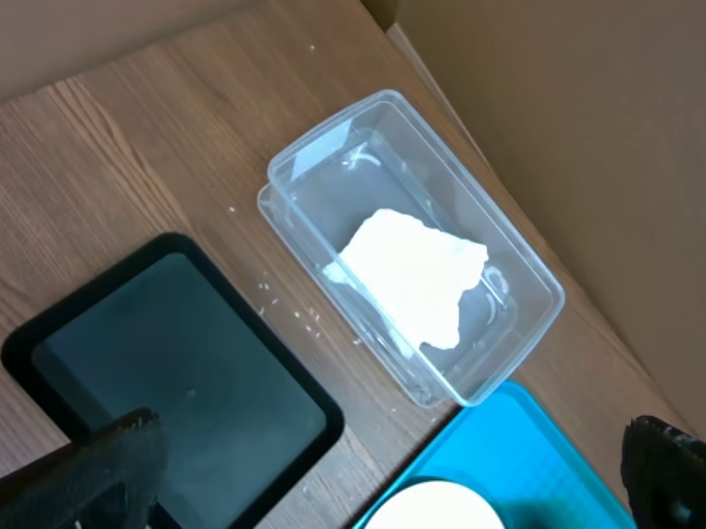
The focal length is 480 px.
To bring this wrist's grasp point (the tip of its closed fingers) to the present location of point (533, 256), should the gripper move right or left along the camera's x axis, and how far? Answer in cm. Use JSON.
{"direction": "right", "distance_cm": 19.6}

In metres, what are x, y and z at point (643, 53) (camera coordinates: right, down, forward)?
(0.285, -0.207, 0.440)

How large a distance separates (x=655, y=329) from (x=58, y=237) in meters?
0.71

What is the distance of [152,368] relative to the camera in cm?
48.5

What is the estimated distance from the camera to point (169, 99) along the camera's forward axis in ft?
1.87

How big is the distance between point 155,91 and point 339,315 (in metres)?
0.33

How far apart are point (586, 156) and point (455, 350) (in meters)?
0.28

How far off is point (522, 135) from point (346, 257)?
0.29 m

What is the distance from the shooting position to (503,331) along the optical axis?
1.929 ft

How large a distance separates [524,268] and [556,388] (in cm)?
18.6

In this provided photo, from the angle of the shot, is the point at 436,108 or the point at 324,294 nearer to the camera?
the point at 324,294

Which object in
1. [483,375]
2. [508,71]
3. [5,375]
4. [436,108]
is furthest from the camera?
[436,108]

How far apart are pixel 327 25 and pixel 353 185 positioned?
0.24m

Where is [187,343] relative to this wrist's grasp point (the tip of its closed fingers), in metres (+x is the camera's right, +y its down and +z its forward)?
(-0.174, 0.046, 0.404)

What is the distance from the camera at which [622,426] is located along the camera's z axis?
617 mm

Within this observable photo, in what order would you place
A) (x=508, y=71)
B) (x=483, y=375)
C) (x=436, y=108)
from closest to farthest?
(x=483, y=375)
(x=508, y=71)
(x=436, y=108)

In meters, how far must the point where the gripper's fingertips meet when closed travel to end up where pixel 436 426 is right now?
0.49

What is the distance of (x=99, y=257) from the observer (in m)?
0.50

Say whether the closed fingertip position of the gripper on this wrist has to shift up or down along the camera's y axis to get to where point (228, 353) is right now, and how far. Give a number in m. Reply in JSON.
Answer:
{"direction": "down", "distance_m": 0.058}

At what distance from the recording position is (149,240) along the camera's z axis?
0.52 m

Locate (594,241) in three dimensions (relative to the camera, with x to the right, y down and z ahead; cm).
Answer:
(32.0, -3.0, 60.4)

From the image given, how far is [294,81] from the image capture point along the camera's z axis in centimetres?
62.3

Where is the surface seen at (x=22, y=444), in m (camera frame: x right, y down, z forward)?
(-0.288, 0.158, 0.445)

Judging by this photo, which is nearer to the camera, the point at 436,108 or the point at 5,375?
the point at 5,375

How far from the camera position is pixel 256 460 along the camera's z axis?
486mm

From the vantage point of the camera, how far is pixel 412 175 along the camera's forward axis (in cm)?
60.5

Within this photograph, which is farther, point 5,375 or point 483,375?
point 483,375
